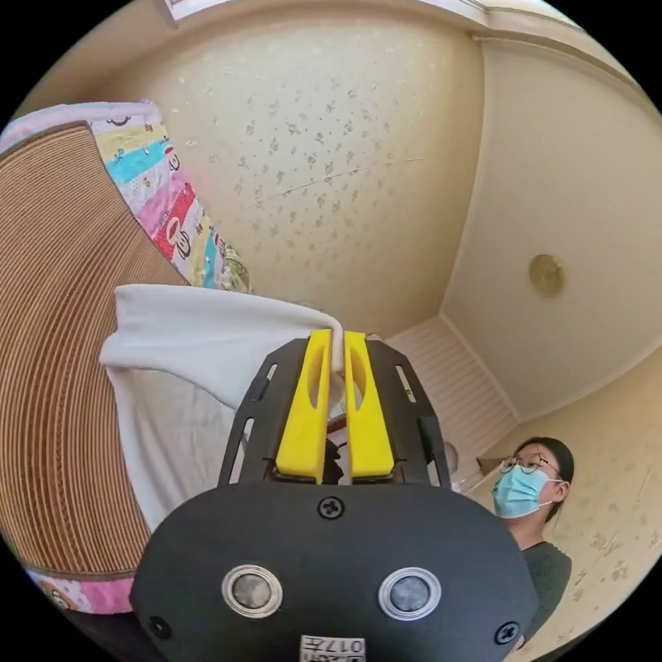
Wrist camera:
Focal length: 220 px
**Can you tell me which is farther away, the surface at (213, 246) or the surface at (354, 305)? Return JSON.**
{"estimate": "surface at (354, 305)"}

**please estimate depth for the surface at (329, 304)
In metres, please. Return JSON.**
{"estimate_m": 2.73}

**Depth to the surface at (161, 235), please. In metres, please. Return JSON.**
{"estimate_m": 0.74}

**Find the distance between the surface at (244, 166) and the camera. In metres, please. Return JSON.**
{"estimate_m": 1.26}

